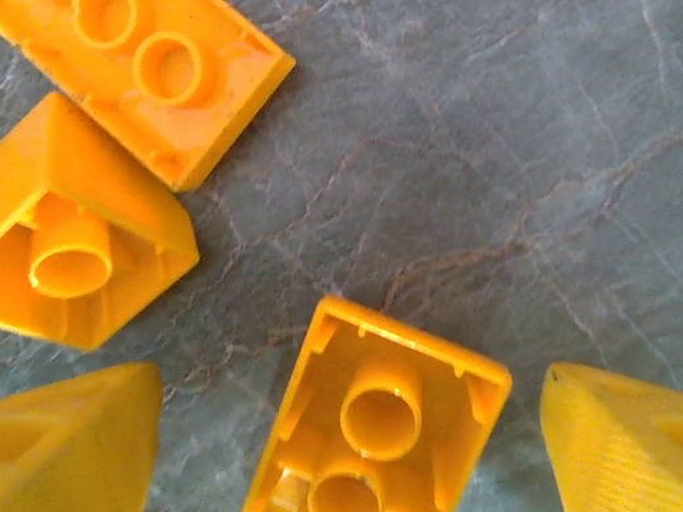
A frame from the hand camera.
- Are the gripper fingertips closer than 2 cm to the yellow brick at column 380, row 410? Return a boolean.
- true
